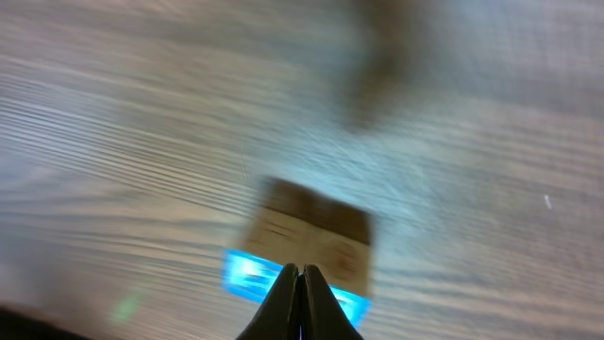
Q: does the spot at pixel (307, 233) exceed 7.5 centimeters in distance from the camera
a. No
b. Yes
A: b.
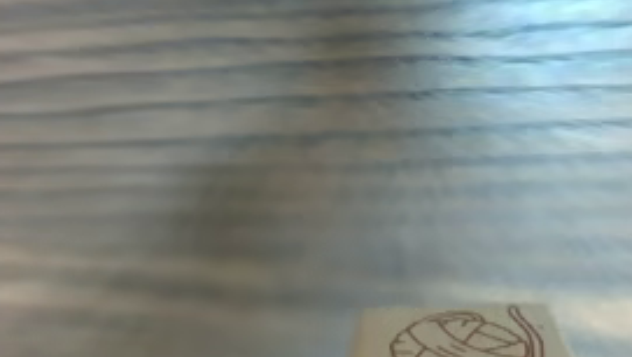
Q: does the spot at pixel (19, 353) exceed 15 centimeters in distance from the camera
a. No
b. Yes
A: b.
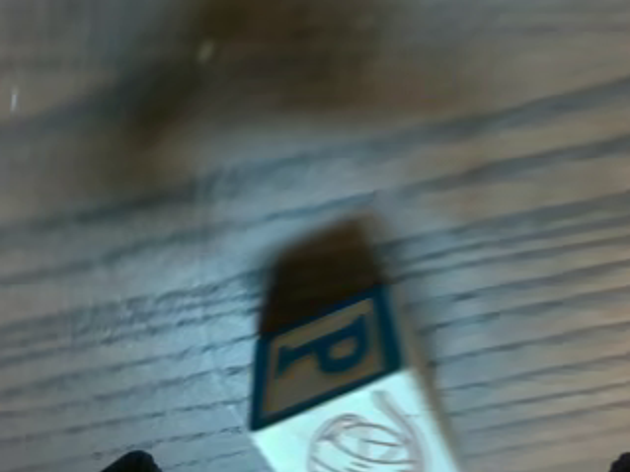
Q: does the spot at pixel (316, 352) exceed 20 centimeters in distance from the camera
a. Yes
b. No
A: b.
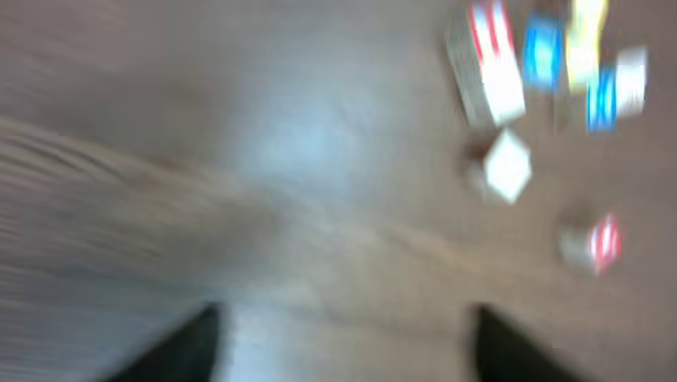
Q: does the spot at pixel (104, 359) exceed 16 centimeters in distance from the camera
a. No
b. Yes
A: b.
